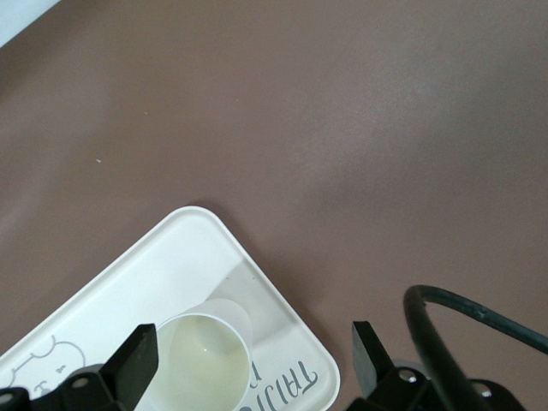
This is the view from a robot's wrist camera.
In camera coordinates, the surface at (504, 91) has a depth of 29.7 centimetres.
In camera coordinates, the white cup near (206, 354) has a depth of 30.1 centimetres.
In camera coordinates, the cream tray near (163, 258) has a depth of 30.8 centimetres.
